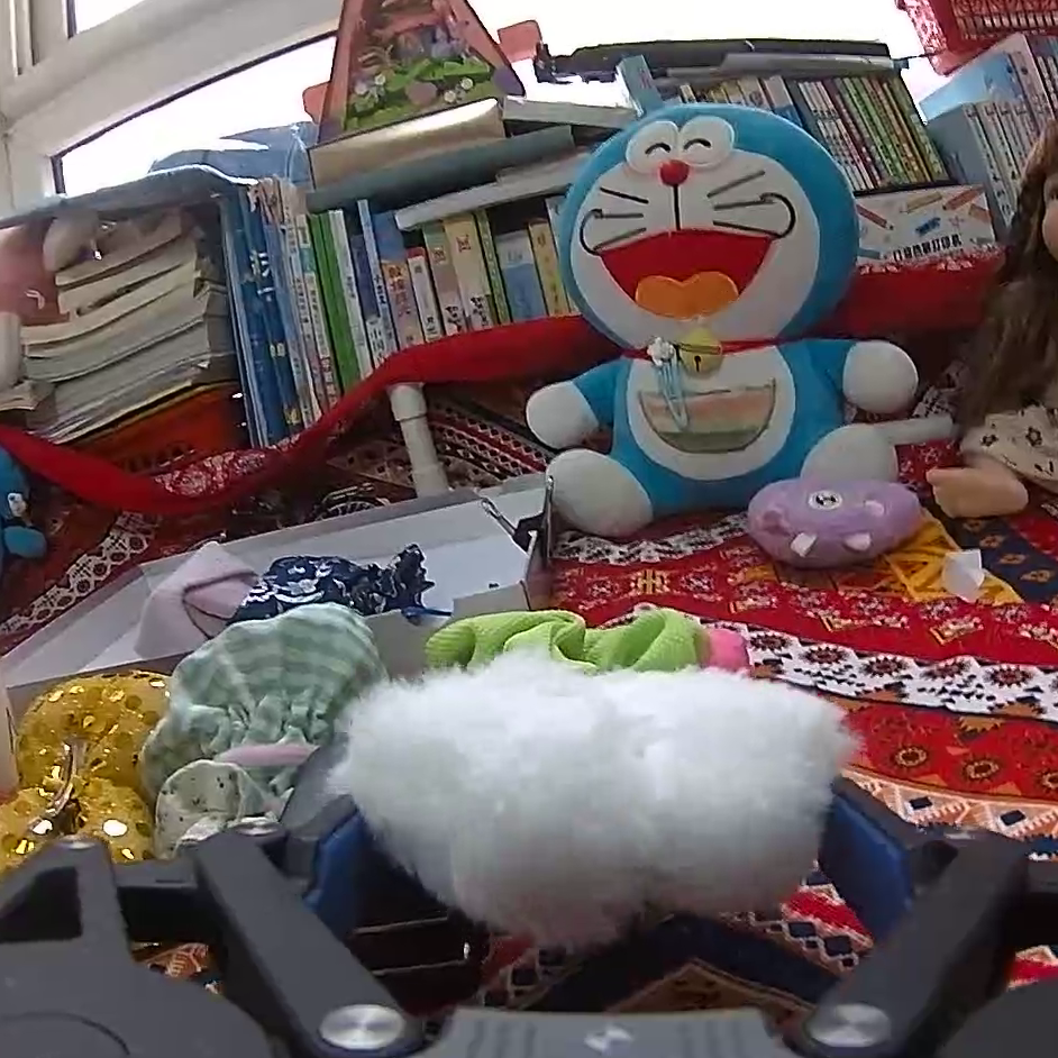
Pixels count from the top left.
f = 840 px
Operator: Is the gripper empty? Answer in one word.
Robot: No
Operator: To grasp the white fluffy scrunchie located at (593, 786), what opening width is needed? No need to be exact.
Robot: About 43 millimetres.
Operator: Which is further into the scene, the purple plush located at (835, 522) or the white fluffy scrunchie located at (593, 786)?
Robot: The purple plush.
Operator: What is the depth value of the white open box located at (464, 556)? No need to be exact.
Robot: About 497 millimetres.
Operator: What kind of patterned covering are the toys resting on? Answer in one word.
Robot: Fabric
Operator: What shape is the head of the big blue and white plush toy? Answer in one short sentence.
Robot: Its head is round.
